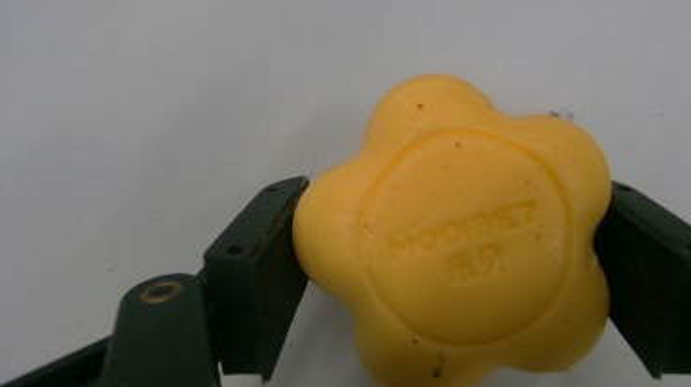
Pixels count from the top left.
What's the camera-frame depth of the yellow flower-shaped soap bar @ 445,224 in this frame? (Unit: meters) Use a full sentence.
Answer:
Measured from the camera, the yellow flower-shaped soap bar @ 445,224 is 0.070 meters away.
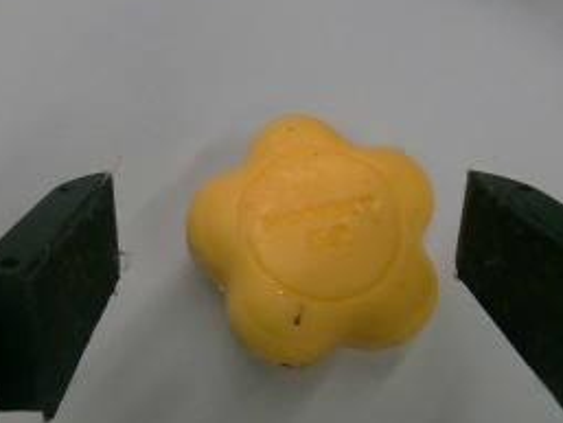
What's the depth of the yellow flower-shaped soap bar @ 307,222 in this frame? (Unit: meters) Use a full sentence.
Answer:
Measured from the camera, the yellow flower-shaped soap bar @ 307,222 is 0.111 meters away.
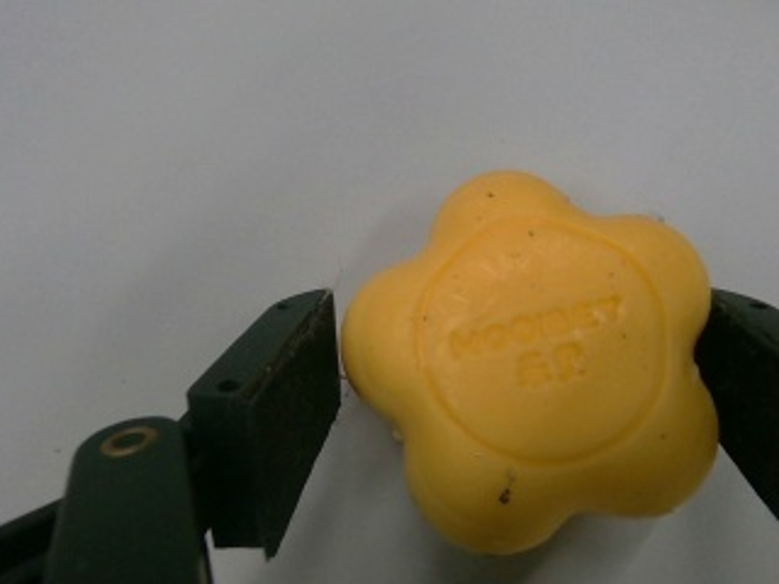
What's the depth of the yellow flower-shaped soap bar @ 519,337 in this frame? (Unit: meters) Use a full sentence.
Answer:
Measured from the camera, the yellow flower-shaped soap bar @ 519,337 is 0.080 meters away.
